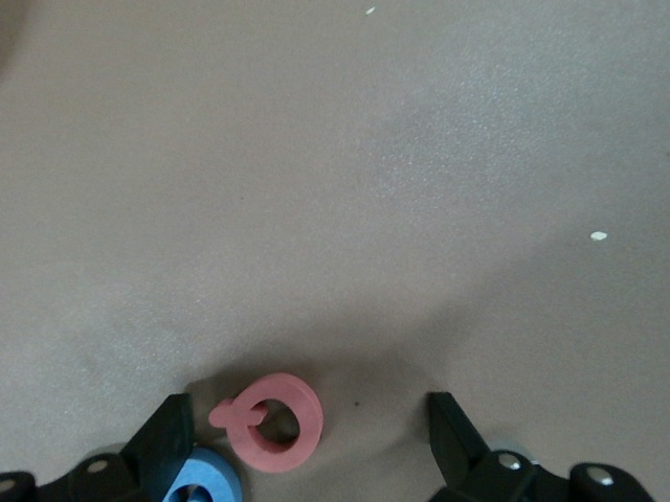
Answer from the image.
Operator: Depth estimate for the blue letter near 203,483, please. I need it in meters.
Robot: Its depth is about 0.141 meters.
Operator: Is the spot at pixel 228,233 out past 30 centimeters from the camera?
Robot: no
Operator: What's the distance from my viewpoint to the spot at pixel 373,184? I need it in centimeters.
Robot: About 14.4 centimeters from the camera.
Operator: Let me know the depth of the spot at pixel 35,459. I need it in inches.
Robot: Close to 6.0 inches.
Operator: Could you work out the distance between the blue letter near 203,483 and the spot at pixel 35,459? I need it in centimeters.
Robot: Around 6.9 centimeters, point to point.
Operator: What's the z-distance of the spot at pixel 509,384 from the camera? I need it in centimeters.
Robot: Roughly 14.3 centimeters.
